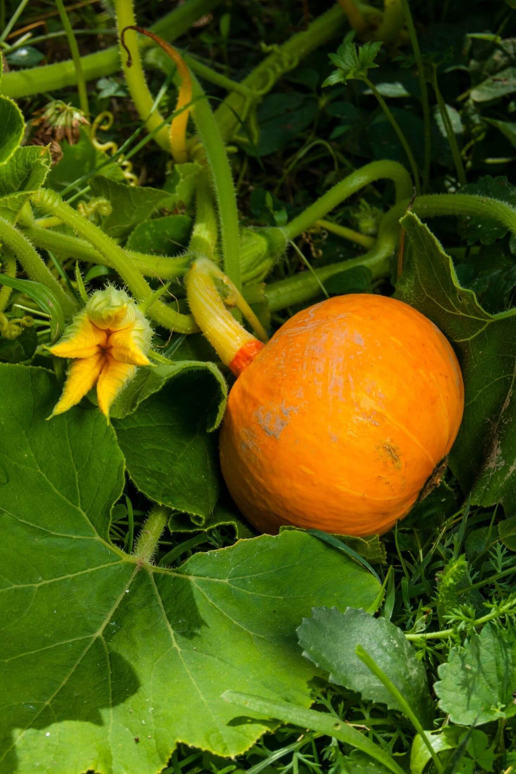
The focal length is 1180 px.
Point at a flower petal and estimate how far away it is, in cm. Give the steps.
Position in the image: (79, 381)
Opposite edges: (49, 418), (101, 352)
Size in the image = √((101 - 49)² + (418 - 352)²) = 84 px
True size ≈ 5.1 cm
Distance = focal length · true size / size in the image = 1180 · 5.1 / 84 = 71.6 cm
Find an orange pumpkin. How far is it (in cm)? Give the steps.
Position in the image: (341, 417)
Opposite edges: (246, 515), (432, 324)
Size in the image = √((432 - 246)² + (515 - 324)²) = 267 px
True size ≈ 17.7 cm
Distance = focal length · true size / size in the image = 1180 · 17.7 / 267 = 78.2 cm
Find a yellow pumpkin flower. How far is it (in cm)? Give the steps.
Position in the image: (103, 349)
Opposite edges: (55, 416), (126, 293)
Size in the image = √((126 - 55)² + (416 - 293)²) = 142 px
True size ≈ 8.6 cm
Distance = focal length · true size / size in the image = 1180 · 8.6 / 142 = 71.5 cm
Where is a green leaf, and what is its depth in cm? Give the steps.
Position in the image: (176, 438)
Opposite edges: (172, 506), (181, 364)
Size in the image = √((181 - 172)² + (506 - 364)²) = 142 px
True size ≈ 10.1 cm
Distance = focal length · true size / size in the image = 1180 · 10.1 / 142 = 83.9 cm
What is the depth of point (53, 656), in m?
0.733
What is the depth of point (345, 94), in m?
1.087
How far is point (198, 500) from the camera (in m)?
0.826
